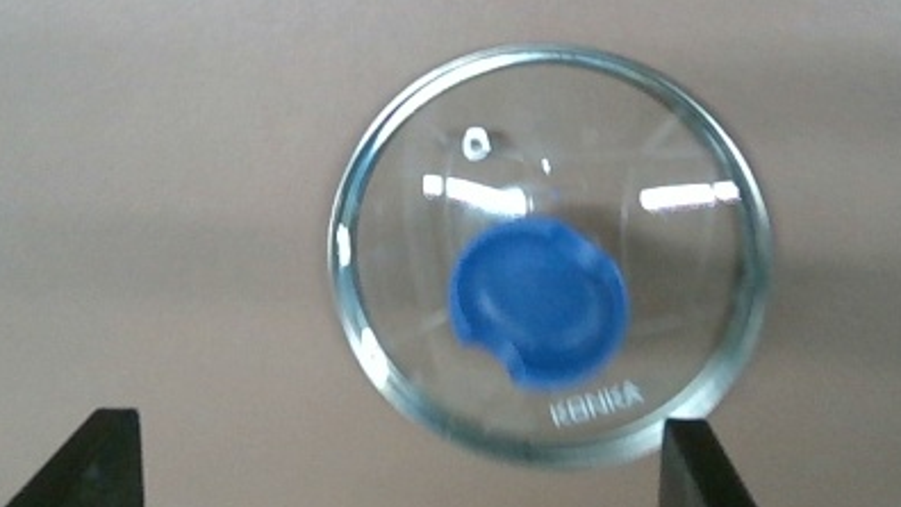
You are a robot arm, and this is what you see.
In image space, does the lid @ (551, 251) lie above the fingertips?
Yes
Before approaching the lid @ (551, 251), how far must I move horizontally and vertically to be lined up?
Right by 0.042 m and up by 0.009 m
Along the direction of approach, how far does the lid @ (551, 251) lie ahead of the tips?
0.140 m
